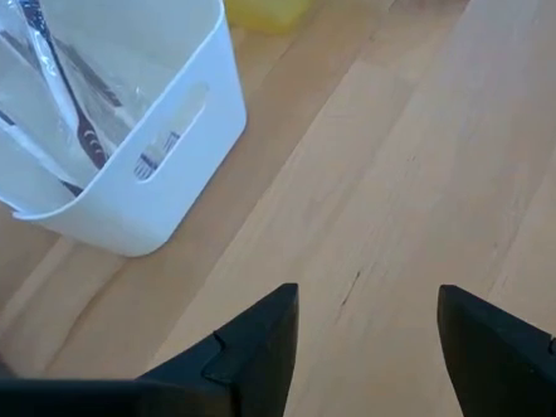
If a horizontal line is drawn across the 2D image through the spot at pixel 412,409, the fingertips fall above it.
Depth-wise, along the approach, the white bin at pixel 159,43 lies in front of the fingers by 17.8 centimetres.
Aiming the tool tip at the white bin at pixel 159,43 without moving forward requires 11.6 centimetres left and 7.9 centimetres up.
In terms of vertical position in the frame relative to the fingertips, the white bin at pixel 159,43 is further up.
